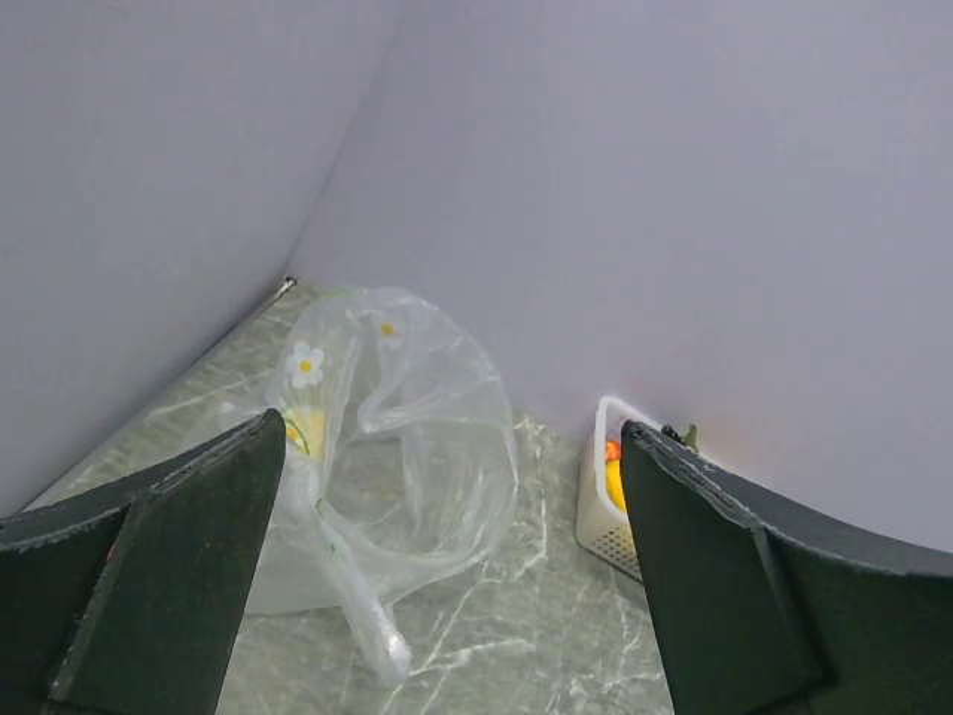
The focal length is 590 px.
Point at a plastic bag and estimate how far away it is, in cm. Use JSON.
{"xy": [398, 487], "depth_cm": 68.6}
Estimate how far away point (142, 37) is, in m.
0.305
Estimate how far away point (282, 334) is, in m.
0.773
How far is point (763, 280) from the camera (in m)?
0.786
